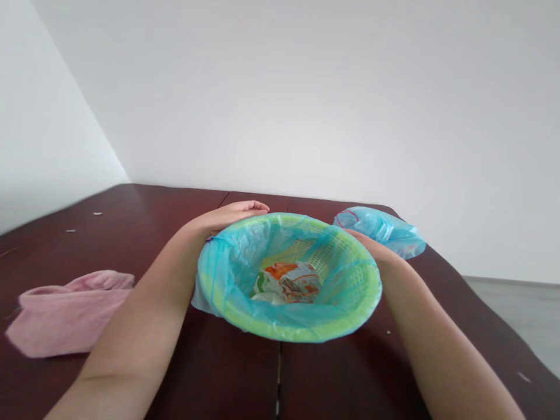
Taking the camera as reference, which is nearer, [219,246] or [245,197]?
[219,246]

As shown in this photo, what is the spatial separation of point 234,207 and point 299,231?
0.152 metres

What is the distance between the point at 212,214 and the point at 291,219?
154 mm

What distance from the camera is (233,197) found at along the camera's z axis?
85.8cm

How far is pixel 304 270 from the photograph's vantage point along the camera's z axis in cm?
34.8

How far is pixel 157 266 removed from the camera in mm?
293

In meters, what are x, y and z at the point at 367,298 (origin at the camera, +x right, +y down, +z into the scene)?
(0.111, 0.149, 0.231)

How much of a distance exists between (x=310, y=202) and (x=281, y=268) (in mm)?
539

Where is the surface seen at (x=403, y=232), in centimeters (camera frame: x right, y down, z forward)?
(31.1, 7.6, 45.4)

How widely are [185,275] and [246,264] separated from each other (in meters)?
0.104

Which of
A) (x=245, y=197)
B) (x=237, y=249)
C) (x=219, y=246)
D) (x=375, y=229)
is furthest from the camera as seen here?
(x=245, y=197)

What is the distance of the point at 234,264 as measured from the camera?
317 millimetres

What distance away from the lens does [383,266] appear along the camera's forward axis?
0.332m

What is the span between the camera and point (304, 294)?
13.19 inches

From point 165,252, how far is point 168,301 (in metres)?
0.094

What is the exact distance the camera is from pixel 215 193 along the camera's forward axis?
0.862m

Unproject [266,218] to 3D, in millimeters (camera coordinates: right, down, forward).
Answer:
(-29, 22, 375)

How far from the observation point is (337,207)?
0.851 metres

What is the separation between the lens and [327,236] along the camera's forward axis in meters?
0.363

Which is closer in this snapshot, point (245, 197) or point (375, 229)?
point (375, 229)

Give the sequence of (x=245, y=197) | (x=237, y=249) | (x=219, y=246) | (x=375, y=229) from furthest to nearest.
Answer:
(x=245, y=197), (x=375, y=229), (x=237, y=249), (x=219, y=246)

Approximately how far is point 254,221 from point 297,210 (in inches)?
17.49
